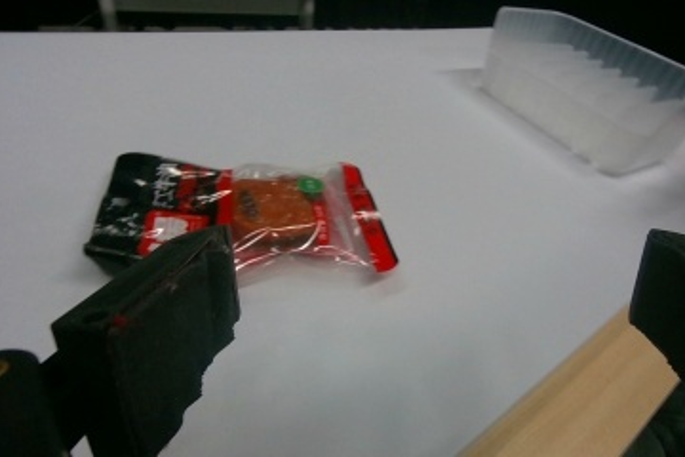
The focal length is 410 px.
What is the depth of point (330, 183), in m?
0.29
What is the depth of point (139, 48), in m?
0.41
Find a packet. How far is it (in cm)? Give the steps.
Location: (295, 212)
Opposite edges: (99, 207), (381, 221)
Apparent size = √((381 − 99)² + (221 − 207)²) = 282 px
True size ≈ 15.6 cm
Depth = focal length × true size / apparent size = 410 × 15.6 / 282 = 22.7 cm
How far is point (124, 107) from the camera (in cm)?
33.1
